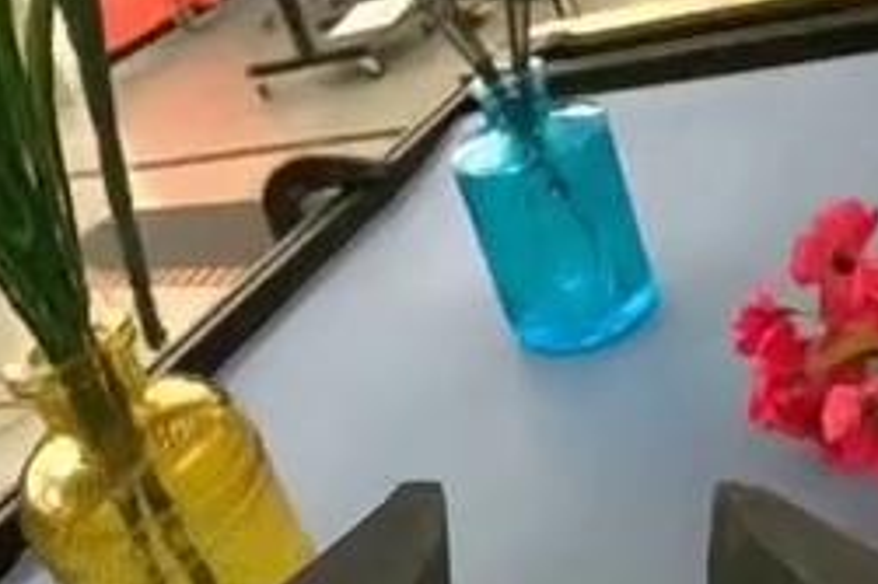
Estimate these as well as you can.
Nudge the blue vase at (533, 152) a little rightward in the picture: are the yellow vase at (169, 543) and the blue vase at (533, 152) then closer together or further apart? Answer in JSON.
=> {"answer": "further apart"}
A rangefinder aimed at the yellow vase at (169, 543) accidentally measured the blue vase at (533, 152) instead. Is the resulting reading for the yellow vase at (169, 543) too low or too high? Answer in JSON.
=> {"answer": "too high"}
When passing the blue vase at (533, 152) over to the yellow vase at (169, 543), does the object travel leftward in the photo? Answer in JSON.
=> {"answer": "yes"}
